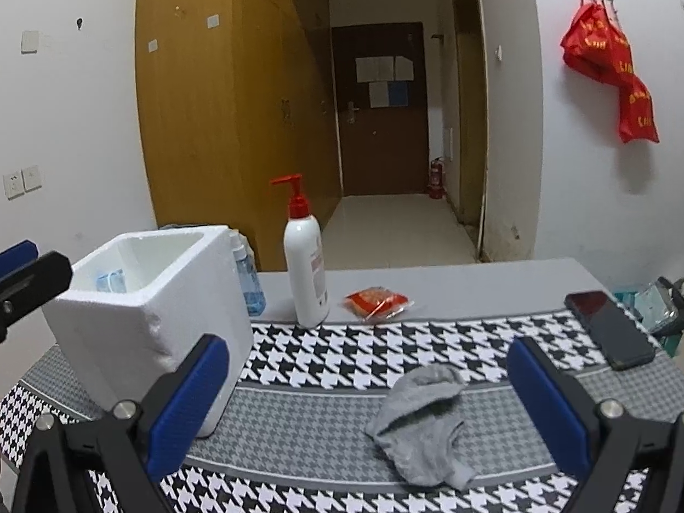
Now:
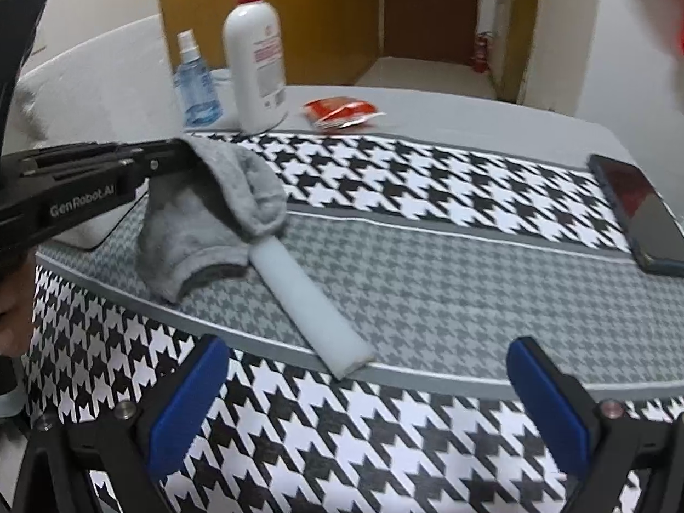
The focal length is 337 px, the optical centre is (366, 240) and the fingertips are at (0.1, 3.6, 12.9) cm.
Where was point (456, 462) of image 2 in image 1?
out of view
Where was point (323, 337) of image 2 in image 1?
[427, 473]
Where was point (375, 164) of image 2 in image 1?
[422, 347]
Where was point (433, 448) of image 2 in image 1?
out of view
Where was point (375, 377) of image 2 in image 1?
[462, 486]
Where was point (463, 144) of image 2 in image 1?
[476, 315]
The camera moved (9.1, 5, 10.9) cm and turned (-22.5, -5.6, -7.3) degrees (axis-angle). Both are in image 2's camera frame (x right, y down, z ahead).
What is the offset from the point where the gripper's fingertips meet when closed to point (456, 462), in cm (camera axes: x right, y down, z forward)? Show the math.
Same point in image 1: out of view, so can't triangulate
Depth ≈ 12.2 cm
Right of the camera ≈ 4.0 cm
Down from the camera ≈ 9.9 cm
Offset = (right, down, depth) - fingertips = (4.0, 9.9, 12.2) - (0.1, 3.6, 12.9) = (3.9, 6.3, -0.7) cm
Would the fingertips close on that exact spot? no
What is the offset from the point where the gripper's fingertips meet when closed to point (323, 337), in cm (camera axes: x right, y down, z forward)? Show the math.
Same point in image 1: (427, 473)
Lens distortion: too large to triangulate
Depth ≈ 16.0 cm
Right of the camera ≈ -2.1 cm
Down from the camera ≈ 4.8 cm
Offset = (right, down, depth) - fingertips = (-2.1, 4.8, 16.0) - (0.1, 3.6, 12.9) = (-2.2, 1.2, 3.1) cm
Would the fingertips close on that exact spot? no
